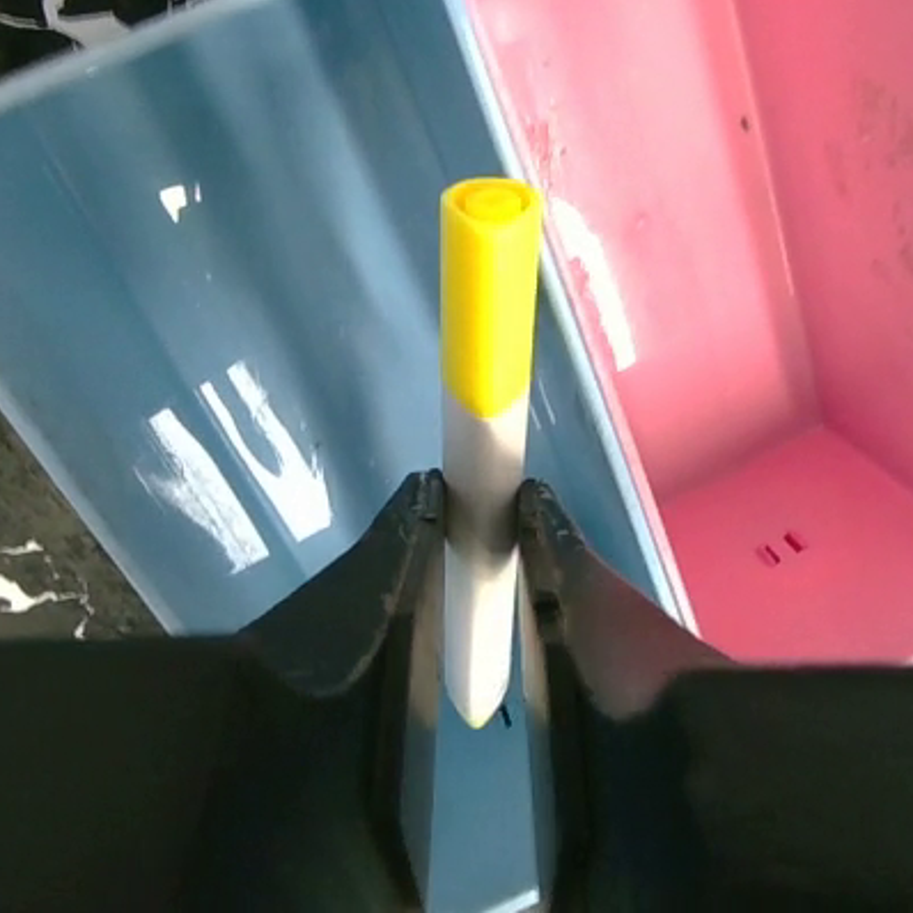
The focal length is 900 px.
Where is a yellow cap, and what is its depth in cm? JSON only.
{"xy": [489, 214], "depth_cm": 10.1}
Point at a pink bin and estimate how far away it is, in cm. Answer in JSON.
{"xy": [735, 8], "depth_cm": 18.7}
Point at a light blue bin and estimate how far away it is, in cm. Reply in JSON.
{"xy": [164, 235], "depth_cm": 17.3}
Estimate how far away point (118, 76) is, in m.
0.161
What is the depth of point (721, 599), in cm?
20.7
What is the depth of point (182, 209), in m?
0.173
